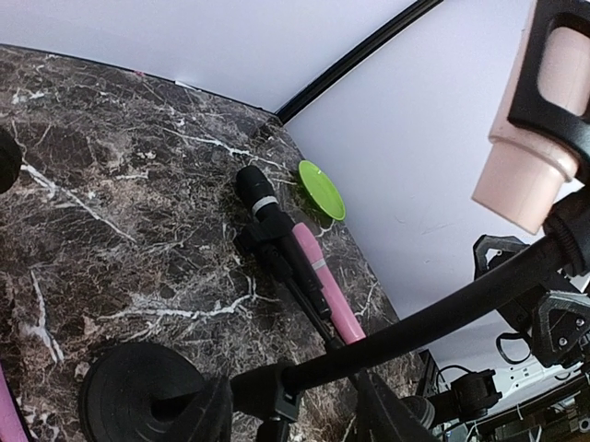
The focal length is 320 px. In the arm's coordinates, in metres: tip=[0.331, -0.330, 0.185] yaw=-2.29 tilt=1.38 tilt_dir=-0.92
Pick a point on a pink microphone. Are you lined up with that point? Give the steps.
Pink microphone: at (345, 321)
Going straight down, the gripper lands at: (126, 427)
Offset right in the image ≈ 0.261 m
Offset up in the image ≈ 0.206 m
Image right, in the arm's axes = (cos(yaw), sin(yaw)) = (cos(-2.29), sin(-2.29)) = (-0.659, -0.752)
Image up, in the arm's axes = (-sin(yaw), cos(yaw)) = (0.752, -0.659)
Move = offset right × image right + offset up × image up = 0.261 × (-0.659, -0.752) + 0.206 × (0.752, -0.659) = (-0.017, -0.332) m
New position = tip + move = (0.331, -0.330) + (-0.017, -0.332) = (0.314, -0.662) m
Distance to move = √((-0.017)² + (-0.332)²) = 0.332 m
Lined up (within 0.02 m)? 0.332 ≥ 0.02, so no
